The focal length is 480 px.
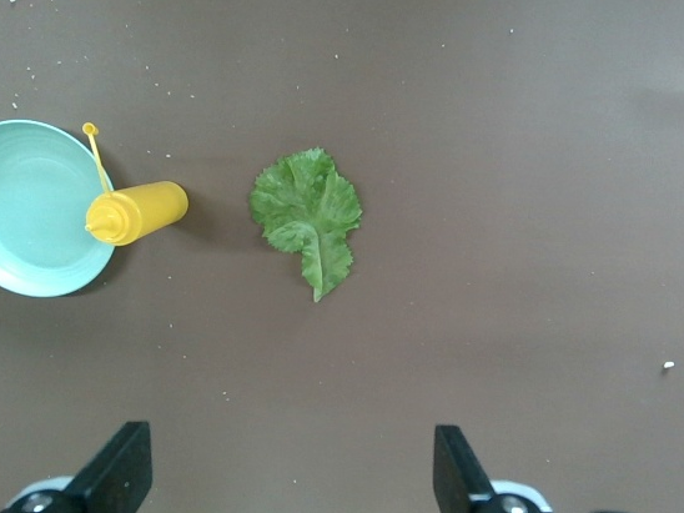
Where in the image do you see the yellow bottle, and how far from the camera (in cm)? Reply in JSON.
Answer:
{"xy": [135, 212], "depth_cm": 41.3}

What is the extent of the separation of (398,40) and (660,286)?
16.25 inches

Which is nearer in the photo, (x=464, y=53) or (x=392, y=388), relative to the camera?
(x=464, y=53)

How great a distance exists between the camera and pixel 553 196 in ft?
1.796

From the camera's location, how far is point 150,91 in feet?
1.718

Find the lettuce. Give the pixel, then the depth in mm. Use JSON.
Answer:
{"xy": [307, 215], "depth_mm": 543}

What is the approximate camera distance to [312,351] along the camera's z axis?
1.926 ft

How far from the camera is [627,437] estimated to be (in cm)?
61.0

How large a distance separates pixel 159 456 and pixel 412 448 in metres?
0.329

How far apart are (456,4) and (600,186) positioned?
0.255 metres

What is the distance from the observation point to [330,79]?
52.2 cm

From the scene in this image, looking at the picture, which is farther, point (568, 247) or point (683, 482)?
point (683, 482)

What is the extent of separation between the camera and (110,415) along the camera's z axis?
60.6 centimetres

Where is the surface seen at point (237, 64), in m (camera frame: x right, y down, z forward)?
(-0.113, -0.207, 0.518)

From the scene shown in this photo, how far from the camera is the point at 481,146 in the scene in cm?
53.6

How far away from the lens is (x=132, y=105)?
1.728 ft

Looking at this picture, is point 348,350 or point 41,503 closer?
point 41,503

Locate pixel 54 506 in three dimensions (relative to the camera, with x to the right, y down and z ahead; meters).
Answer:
(-0.063, 0.055, 0.103)

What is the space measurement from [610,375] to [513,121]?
33.0 cm
